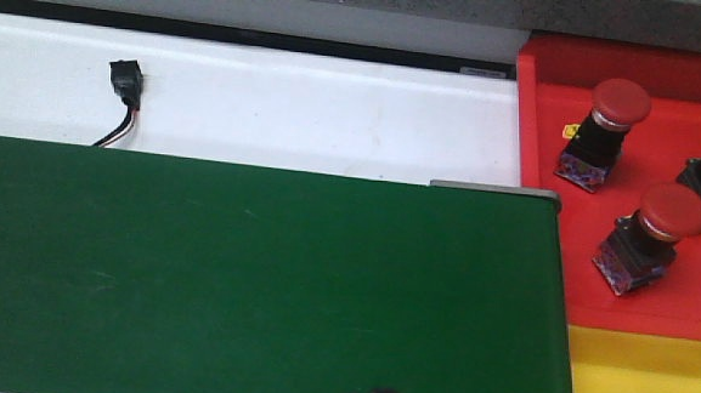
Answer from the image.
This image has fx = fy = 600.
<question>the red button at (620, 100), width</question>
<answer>3.5 centimetres</answer>
